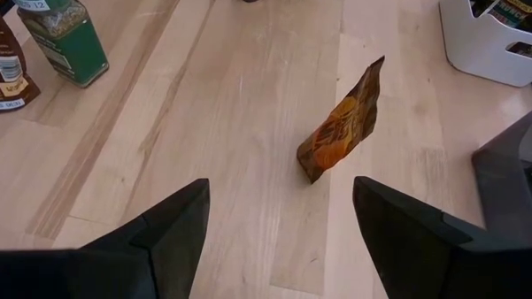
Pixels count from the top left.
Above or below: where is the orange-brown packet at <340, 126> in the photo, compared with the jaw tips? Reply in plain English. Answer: The orange-brown packet at <340, 126> appears above the jaw tips in the photo.
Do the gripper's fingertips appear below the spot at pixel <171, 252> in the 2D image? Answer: No.
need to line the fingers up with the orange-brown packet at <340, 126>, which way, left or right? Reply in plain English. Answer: Looks like right.
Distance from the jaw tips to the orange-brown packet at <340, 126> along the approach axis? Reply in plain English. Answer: 5.8in from the fingertips.
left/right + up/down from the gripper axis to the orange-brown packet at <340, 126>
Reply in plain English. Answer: Shift 2.6in right and 0.8in down.
